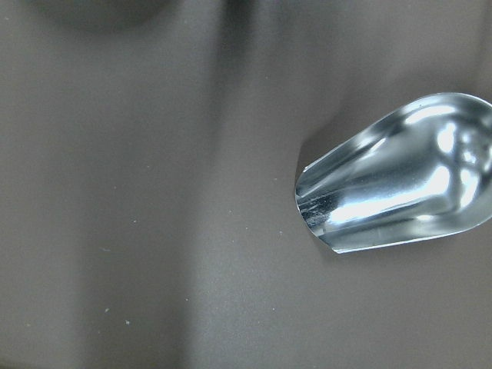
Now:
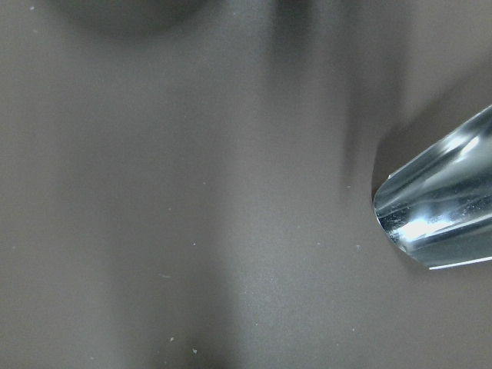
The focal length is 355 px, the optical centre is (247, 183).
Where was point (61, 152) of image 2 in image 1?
[19, 128]
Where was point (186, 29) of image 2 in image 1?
[143, 31]
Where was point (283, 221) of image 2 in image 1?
[216, 205]
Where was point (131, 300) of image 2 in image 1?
[72, 272]
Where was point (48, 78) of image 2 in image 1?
[14, 61]
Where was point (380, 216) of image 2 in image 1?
[300, 204]
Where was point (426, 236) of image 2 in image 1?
[337, 223]
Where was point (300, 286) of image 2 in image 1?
[228, 266]
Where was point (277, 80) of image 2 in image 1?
[218, 81]
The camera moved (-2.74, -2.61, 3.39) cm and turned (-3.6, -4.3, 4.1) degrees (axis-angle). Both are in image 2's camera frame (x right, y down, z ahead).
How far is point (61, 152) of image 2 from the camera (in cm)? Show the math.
Same point in image 1: (19, 128)
Lens distortion: small
Corrected for the turn = (19, 128) rotated by (3.6, 4.3, -4.1) degrees = (49, 123)
Parallax in y = 123 - 152 = -29 px
Pixels from centre = 123 - 183 = -60 px
Depth = (focal length * move down - pixels from centre * move ahead) / parallax = (355 * (-2.61) - (-60) * 3.39) / (-29) = (-926.55 - (-203.4)) / (-29) = -723.15 / (-29) = 24.9 cm
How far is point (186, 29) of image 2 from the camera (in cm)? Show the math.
Same point in image 1: (143, 31)
Lens distortion: small
Corrected for the turn = (143, 31) rotated by (3.6, 4.3, -4.1) degrees = (157, 14)
Parallax in x = 157 - 186 = -29 px
Pixels from centre = 157 - 247 = -90 px
Depth = (focal length * move right - pixels from centre * move ahead) / parallax = (355 * (-2.74) - (-90) * 3.39) / (-29) = (-972.7 - (-305.1)) / (-29) = -667.6 / (-29) = 23.0 cm
